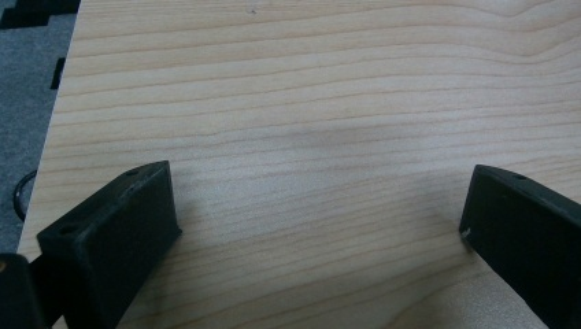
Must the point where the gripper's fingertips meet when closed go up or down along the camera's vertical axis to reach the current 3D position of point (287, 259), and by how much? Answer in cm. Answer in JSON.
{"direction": "down", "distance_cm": 2.2}

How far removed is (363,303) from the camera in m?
0.087

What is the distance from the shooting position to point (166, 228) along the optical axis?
0.079 m

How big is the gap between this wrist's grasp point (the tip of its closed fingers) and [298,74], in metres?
0.046

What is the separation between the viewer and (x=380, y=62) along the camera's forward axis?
126 millimetres

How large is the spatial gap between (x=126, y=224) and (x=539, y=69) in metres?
0.162

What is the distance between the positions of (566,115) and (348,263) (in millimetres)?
105

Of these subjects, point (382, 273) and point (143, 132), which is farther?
point (143, 132)

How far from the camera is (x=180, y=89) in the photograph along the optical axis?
11.9cm

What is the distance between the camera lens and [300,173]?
0.104m

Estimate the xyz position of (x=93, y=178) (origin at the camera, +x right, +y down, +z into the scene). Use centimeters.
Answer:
(-6.9, 0.5, 10.3)

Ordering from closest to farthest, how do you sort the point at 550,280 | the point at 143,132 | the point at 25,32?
1. the point at 550,280
2. the point at 143,132
3. the point at 25,32

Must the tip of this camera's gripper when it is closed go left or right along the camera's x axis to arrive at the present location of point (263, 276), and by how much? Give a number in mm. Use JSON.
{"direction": "left", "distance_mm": 18}

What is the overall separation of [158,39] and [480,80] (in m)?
0.139

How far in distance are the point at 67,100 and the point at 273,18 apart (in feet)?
0.304

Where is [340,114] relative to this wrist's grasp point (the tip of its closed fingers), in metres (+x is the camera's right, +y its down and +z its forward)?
(0.010, -0.027, 0.001)

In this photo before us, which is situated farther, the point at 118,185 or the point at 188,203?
the point at 188,203

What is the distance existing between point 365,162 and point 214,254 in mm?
60

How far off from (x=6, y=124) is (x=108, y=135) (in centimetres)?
110.4

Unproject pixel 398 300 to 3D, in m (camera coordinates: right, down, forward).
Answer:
(0.032, 0.040, 0.087)

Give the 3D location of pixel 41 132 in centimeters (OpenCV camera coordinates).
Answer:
(-73.6, -9.6, 87.2)

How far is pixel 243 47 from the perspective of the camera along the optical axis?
0.129m

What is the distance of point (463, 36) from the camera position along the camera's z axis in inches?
5.23

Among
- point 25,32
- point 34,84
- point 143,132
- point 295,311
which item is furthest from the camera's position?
point 25,32

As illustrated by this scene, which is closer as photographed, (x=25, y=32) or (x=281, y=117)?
(x=281, y=117)

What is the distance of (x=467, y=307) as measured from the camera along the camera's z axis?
8.7 cm

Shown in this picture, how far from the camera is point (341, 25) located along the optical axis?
13.5 centimetres
